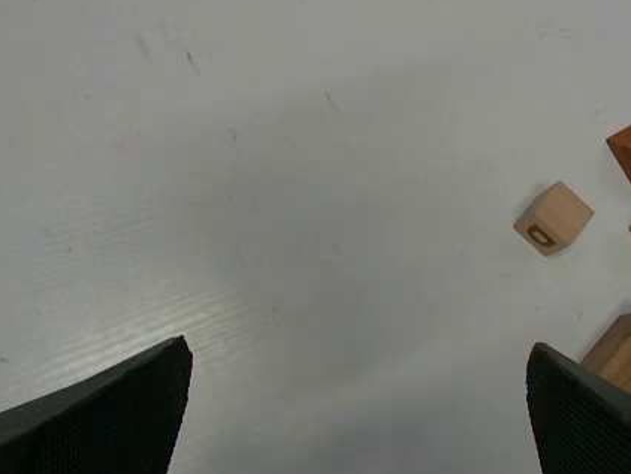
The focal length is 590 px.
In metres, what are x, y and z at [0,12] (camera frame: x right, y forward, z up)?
(-0.178, 0.363, 0.127)

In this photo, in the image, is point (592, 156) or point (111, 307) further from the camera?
point (592, 156)

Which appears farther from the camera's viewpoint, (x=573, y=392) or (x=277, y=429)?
(x=277, y=429)

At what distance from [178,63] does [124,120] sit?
0.157 ft

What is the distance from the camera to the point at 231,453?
31.4 cm

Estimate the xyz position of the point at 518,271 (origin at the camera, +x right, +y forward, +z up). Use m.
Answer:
(0.129, 0.360, -0.022)

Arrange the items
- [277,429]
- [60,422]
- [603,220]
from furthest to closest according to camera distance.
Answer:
1. [603,220]
2. [277,429]
3. [60,422]

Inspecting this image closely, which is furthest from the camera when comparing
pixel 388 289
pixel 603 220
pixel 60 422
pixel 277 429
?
pixel 603 220

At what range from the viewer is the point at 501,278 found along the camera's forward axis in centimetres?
35.8

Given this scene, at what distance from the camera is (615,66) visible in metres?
0.409

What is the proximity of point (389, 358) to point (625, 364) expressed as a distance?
0.140 meters

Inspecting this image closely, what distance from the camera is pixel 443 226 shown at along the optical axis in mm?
362

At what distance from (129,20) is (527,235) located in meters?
0.275

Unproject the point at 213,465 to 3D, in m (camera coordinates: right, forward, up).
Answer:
(-0.055, 0.311, -0.123)

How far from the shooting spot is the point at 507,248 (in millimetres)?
363

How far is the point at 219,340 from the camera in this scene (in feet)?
1.078

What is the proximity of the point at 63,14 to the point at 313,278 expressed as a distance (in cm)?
21.3

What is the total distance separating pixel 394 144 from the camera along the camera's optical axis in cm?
37.2

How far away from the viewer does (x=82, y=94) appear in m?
0.356

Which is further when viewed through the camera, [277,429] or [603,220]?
[603,220]

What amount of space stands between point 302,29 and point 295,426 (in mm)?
245

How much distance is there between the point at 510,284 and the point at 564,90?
0.147m

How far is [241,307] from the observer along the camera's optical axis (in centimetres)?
33.5
